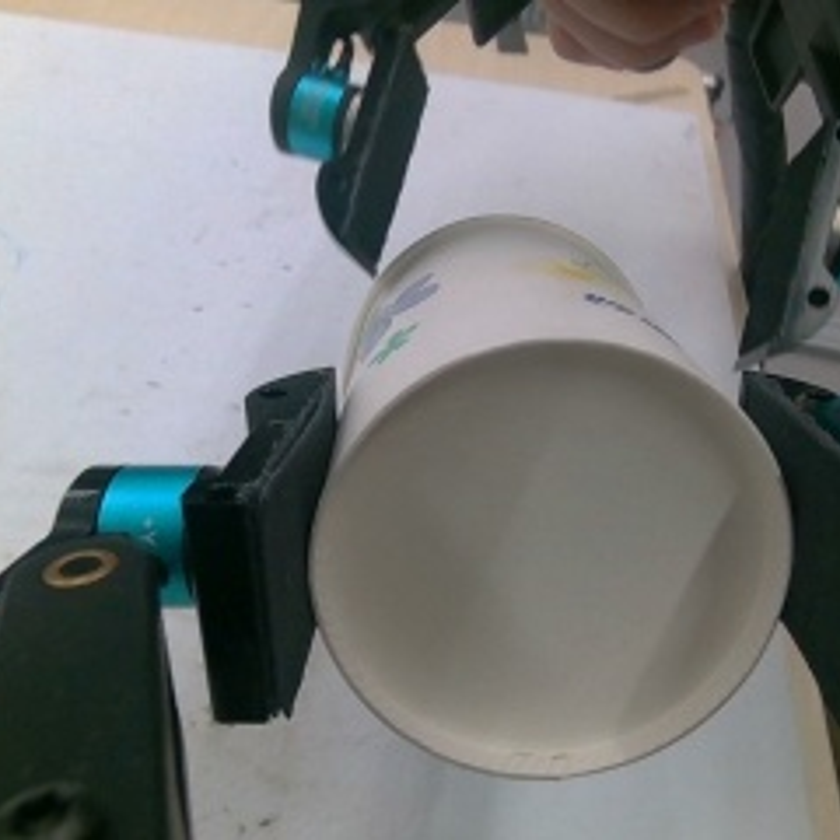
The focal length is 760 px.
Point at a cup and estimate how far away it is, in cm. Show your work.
Pixel: (547, 554)
Endpoints: (338, 460), (788, 552)
Apparent span = √((788 - 338)² + (552 - 460)²) = 459 px
Real span ≈ 4.9 cm
Depth = focal length × real span / apparent span = 760 × 4.9 / 459 = 8.1 cm
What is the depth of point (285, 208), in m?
0.36
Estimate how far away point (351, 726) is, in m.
0.21
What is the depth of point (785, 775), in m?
0.21
